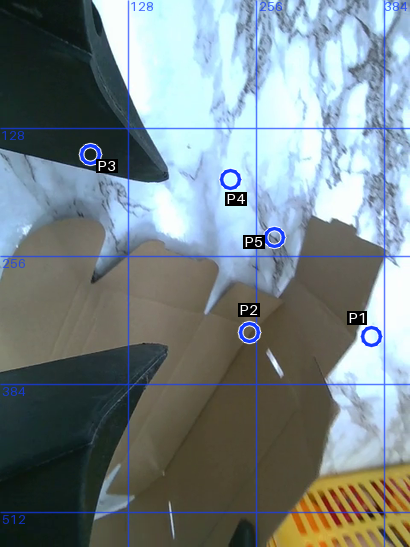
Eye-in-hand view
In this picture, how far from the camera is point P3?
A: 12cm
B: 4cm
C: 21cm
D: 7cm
A
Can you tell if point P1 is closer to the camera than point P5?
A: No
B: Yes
A
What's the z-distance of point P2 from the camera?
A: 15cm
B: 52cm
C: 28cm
C
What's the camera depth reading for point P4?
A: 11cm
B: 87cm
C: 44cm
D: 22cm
D
